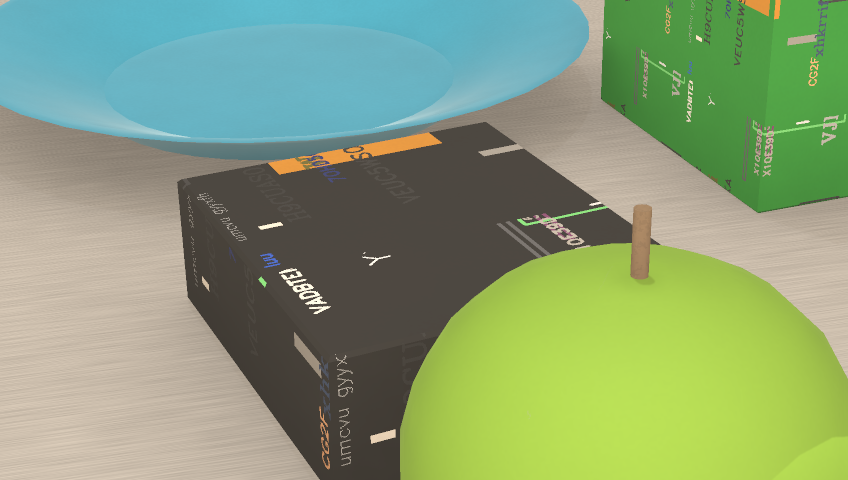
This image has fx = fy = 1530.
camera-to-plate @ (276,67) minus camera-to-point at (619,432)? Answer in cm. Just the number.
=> 27.5
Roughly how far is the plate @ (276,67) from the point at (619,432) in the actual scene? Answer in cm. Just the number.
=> 29.3
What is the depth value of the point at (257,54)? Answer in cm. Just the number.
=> 47.9
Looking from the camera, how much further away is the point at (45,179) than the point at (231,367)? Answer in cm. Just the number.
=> 8.9
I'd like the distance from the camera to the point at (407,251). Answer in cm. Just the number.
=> 29.3
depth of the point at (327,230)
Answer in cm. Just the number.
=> 30.2
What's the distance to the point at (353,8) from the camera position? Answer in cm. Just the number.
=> 50.9
